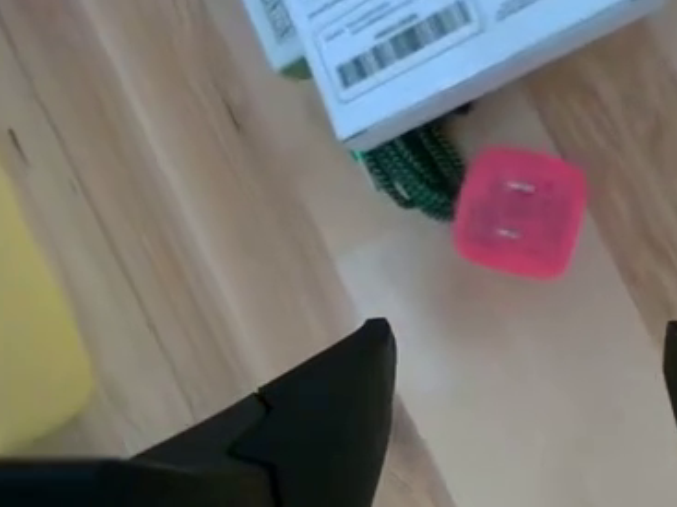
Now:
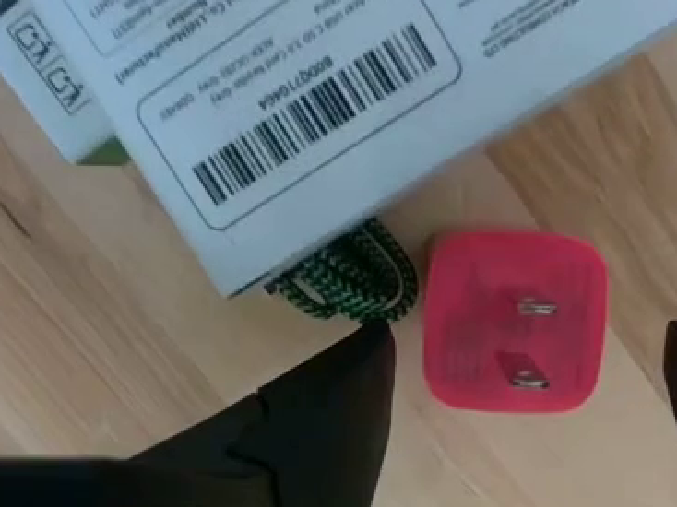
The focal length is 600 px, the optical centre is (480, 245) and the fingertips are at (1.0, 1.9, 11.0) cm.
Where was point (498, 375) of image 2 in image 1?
[505, 245]
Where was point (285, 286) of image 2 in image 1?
[378, 169]
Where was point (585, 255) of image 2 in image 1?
[576, 174]
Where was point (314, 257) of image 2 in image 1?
[397, 144]
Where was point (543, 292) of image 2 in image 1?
[541, 192]
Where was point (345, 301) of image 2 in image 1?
[420, 195]
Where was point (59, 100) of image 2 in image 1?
[276, 36]
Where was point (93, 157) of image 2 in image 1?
[289, 70]
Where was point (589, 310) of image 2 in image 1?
[571, 210]
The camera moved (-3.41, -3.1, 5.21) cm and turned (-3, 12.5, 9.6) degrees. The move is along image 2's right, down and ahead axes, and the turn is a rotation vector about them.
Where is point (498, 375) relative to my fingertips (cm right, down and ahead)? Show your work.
Match in image 1: (505, 245)
Lens distortion: small
Corrected for the turn = (505, 245) rotated by (3, -12.5, -9.6) degrees = (370, 220)
Disparity in y = 220 - 375 = -155 px
Pixels from centre = 220 - 245 = -25 px
Depth = (focal length · move down - pixels from centre · move ahead) / disparity = (600 · (-3.1) - (-25) · 5.21) / (-155) = (-1860 - (-130.25)) / (-155) = -1729.75 / (-155) = 11.2 cm
Right of the camera = (x - centre x) · depth / focal length = (498 - 480) · 11.2 / 600 = 0.3 cm
Down from the camera = (y - centre y) · depth / focal length = (375 - 245) · 11.2 / 600 = 2.4 cm
Offset = (right, down, depth) - fingertips = (0.3, 2.4, 11.2) - (1.0, 1.9, 11.0) = (-0.7, 0.5, 0.2) cm
Between the fingers? yes
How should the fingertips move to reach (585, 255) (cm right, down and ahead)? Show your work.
Match in image 1: (576, 174)
Lens distortion: small
Corrected for the turn = (576, 174) rotated by (3, -12.5, -9.6) degrees = (429, 139)
Disparity in x = 429 - 585 = -156 px
Pixels from centre = 429 - 480 = -51 px
Depth = (focal length · move right - pixels from centre · move ahead) / disparity = (600 · (-3.41) - (-51) · 5.21) / (-156) = (-2046 - (-265.71)) / (-156) = -1780.29 / (-156) = 11.4 cm
Right of the camera = (x - centre x) · depth / focal length = (585 - 480) · 11.4 / 600 = 2.0 cm
Down from the camera = (y - centre y) · depth / focal length = (255 - 245) · 11.4 / 600 = 0.2 cm
Offset = (right, down, depth) - fingertips = (2.0, 0.2, 11.4) - (1.0, 1.9, 11.0) = (1.0, -1.7, 0.4) cm
Between the fingers? maybe
